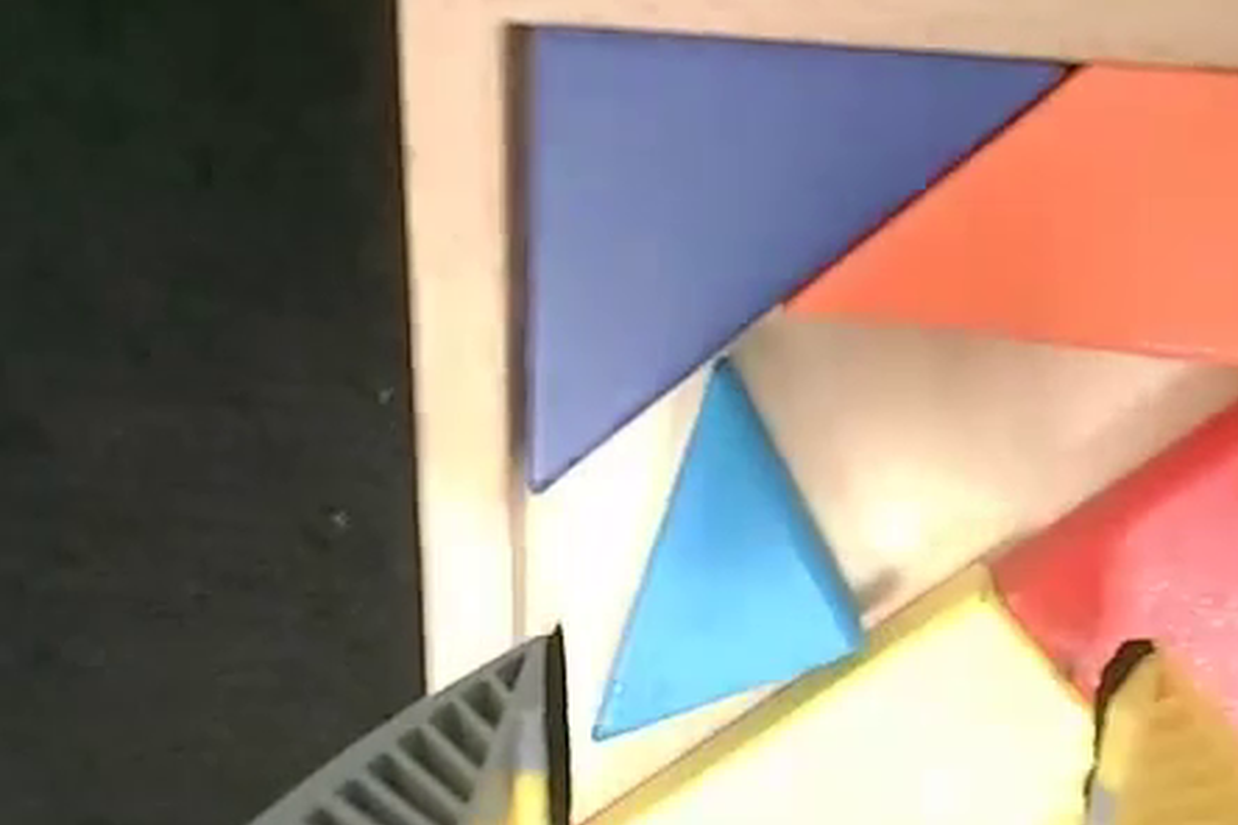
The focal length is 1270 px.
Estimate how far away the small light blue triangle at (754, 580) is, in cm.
14.0
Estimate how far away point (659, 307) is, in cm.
13.0
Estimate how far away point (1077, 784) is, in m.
0.139
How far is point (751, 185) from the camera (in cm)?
12.3
